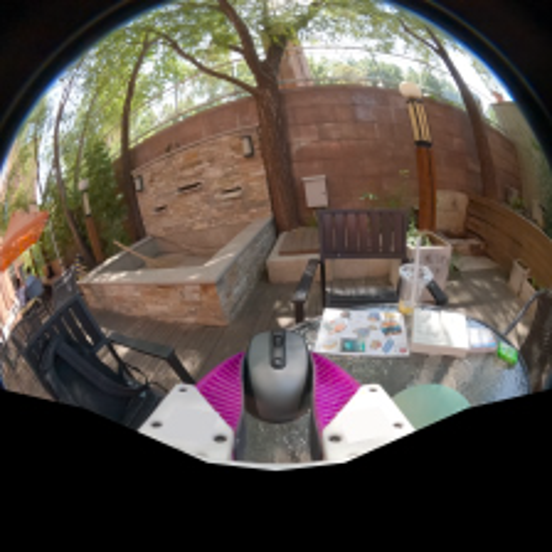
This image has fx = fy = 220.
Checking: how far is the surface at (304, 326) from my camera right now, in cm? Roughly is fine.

Maybe 50 cm.

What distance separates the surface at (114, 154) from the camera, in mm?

Estimated at 2982 mm.

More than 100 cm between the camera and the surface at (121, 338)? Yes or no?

No.

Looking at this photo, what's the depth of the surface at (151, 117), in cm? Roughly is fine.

I'd say 274 cm.

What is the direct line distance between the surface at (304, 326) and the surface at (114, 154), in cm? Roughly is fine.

Estimated: 510 cm.

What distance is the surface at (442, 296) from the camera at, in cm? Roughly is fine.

Approximately 60 cm.

